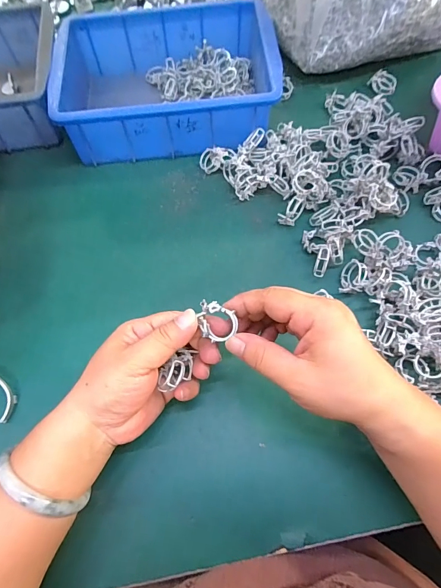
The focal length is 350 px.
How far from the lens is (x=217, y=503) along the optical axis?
265 millimetres

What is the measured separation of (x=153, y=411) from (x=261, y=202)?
25.0cm

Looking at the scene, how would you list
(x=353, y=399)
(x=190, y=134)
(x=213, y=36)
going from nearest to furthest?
(x=353, y=399), (x=190, y=134), (x=213, y=36)

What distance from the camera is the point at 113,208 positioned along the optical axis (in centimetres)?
39.4

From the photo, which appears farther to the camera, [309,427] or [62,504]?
[309,427]

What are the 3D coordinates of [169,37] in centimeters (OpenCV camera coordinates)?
(-6.5, -32.2, 45.4)

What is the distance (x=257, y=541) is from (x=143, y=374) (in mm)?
158

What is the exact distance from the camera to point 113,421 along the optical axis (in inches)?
8.97

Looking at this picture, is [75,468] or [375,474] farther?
[375,474]

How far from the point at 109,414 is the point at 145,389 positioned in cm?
2.8

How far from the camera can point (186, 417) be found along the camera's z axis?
293 millimetres

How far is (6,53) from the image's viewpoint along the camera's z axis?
0.47m

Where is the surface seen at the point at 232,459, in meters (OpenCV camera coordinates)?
(0.010, 0.135, 0.278)

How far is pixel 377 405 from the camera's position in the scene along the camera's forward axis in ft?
0.68

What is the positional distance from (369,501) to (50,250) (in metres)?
0.38

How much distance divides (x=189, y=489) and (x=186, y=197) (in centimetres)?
29.7

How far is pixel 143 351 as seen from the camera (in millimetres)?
228

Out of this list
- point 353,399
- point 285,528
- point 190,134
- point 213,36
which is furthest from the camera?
point 213,36

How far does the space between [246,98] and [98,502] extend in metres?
0.40

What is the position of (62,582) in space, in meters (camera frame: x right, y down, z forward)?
(-0.117, 0.213, 0.240)

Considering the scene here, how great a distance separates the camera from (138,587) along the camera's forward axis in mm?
241

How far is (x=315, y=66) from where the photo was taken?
1.476 ft

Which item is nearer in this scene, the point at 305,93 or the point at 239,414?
the point at 239,414
